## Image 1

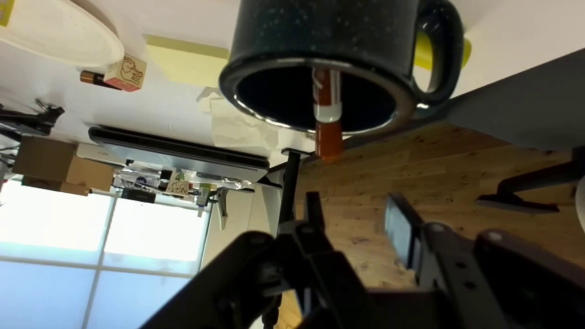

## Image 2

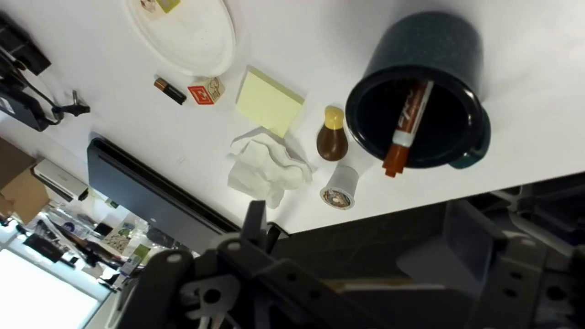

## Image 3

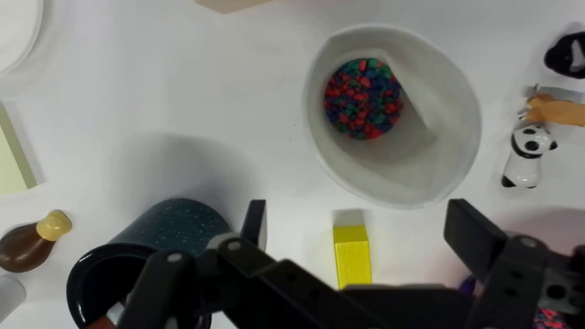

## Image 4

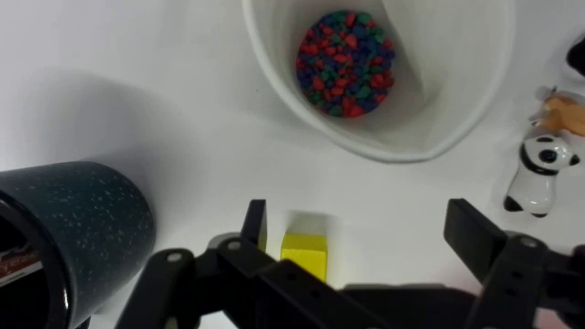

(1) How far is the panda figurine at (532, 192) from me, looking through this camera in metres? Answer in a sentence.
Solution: It's about 0.200 meters away.
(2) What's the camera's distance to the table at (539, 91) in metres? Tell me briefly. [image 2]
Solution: Close to 0.294 meters.
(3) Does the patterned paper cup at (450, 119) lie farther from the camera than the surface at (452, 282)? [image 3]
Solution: No
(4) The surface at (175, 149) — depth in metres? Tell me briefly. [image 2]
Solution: Estimated at 0.629 meters.
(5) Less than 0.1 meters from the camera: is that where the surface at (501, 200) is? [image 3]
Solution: No
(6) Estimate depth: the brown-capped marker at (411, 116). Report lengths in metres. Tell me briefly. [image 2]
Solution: Approximately 0.274 meters.
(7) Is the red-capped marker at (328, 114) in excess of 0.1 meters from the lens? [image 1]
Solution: Yes
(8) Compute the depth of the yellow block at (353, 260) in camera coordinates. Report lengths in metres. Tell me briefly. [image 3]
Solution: 0.279 meters.
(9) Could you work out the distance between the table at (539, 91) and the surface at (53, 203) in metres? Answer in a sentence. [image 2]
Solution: I get 1.520 meters.
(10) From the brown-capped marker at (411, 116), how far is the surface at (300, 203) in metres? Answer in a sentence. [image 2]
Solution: It comes to 0.352 meters.
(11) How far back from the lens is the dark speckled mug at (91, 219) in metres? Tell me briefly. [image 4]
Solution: Estimated at 0.179 meters.
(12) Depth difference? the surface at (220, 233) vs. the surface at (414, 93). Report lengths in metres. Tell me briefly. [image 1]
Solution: 3.840 meters behind.
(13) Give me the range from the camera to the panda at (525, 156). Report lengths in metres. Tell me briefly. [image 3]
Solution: About 0.253 meters from the camera.
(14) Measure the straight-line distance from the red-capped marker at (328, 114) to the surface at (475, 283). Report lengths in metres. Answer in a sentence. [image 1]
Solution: I get 0.130 meters.
